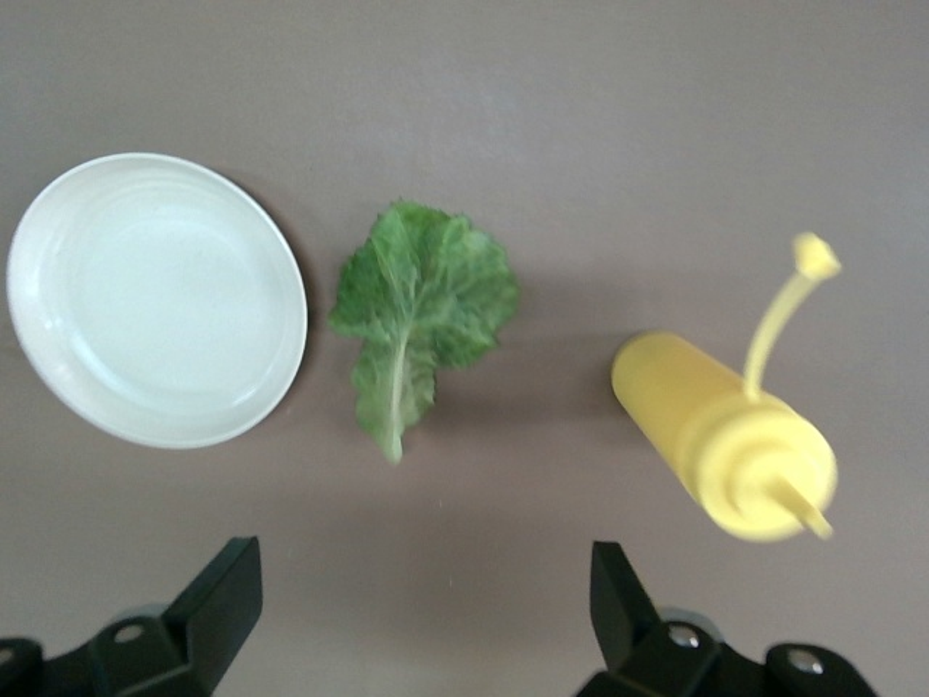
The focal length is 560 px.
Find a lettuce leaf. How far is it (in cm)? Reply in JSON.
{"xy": [427, 289], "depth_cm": 37.9}
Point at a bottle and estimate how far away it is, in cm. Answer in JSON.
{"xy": [746, 456], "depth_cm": 24.4}
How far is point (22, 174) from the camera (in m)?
0.375
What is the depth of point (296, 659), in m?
0.470
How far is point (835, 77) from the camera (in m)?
0.360
